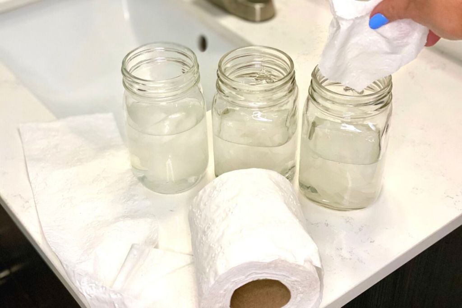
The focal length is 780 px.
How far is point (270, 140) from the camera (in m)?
0.715
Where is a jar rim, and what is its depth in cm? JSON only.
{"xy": [361, 97], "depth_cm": 66.4}
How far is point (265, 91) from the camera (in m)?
0.678
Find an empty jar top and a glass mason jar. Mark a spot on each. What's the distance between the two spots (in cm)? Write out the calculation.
Empty jar top: pixel (256, 74), depth ≈ 73.4 cm
Glass mason jar: pixel (165, 117), depth ≈ 74.4 cm
Offset across the image ≈ 9.6 cm
Depth offset = 74.4 − 73.4 = 1.0 cm
Straight-line distance = √(offset across the image² + depth offset²) = √(9.6² + 1.0²) = 9.7 cm
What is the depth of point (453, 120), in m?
0.821
